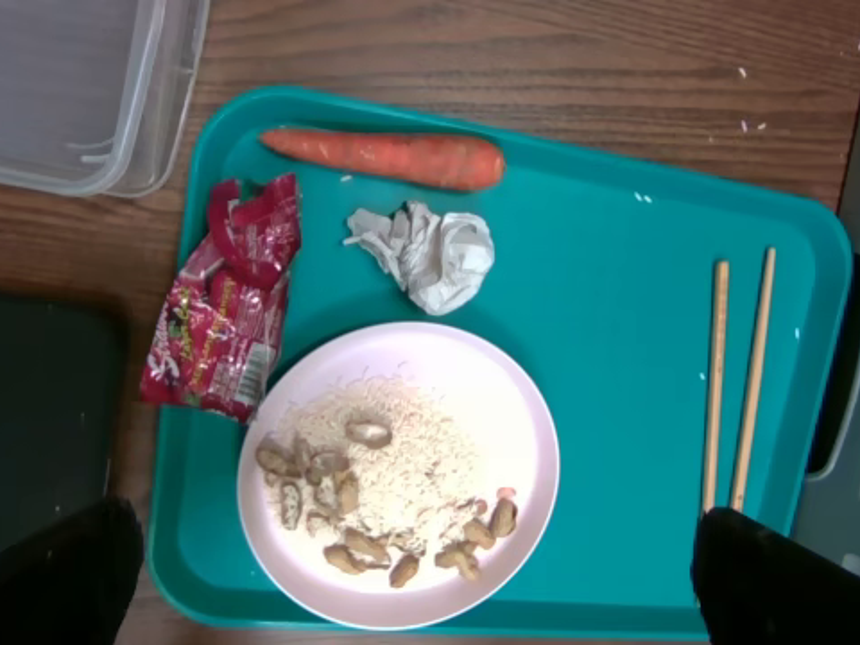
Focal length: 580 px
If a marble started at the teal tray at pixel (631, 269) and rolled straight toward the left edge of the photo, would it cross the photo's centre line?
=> Yes
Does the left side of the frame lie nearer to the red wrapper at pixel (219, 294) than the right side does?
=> Yes
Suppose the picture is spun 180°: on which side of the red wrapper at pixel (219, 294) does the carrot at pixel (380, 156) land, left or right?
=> Left
